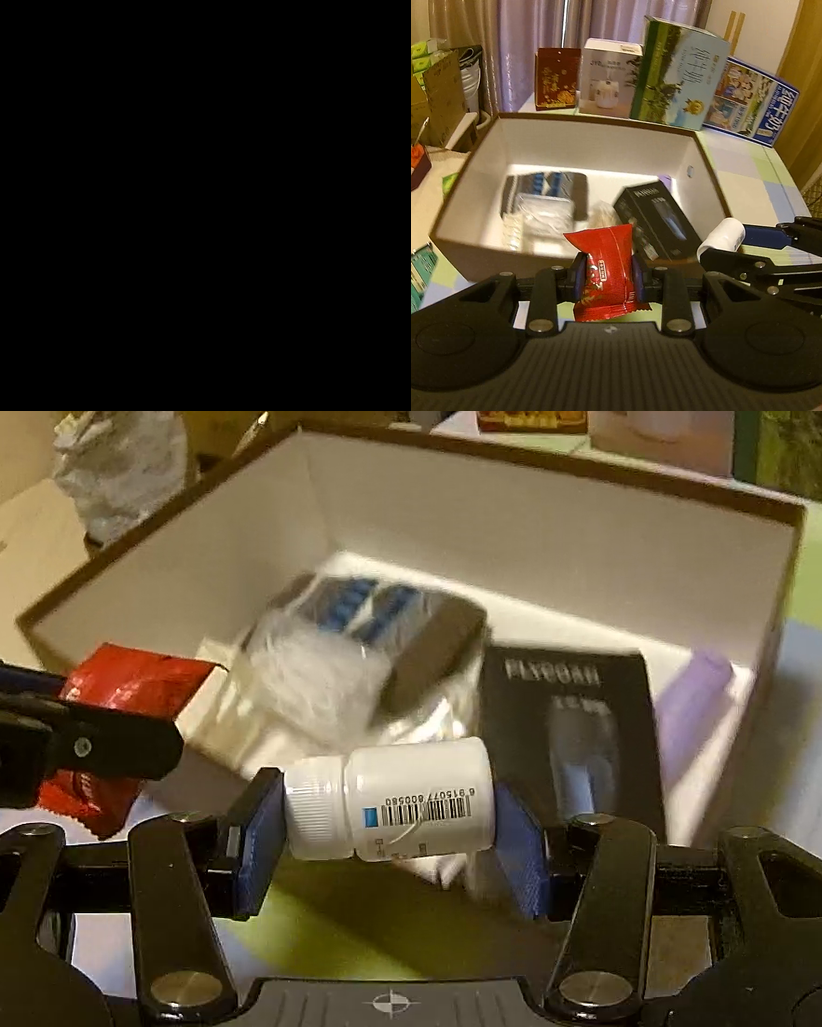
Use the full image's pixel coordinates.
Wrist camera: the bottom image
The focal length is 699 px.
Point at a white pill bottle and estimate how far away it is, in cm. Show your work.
Location: (392, 811)
Edges: (382, 746), (395, 859)
Size in pixels = sqrt((395 - 382)**2 + (859 - 746)**2) = 114 px
True size ~ 2.3 cm
Depth = focal length * true size / size in pixels = 699 * 2.3 / 114 = 14.1 cm
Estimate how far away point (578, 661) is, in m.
0.311
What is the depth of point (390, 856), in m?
0.136
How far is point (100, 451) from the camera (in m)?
1.048
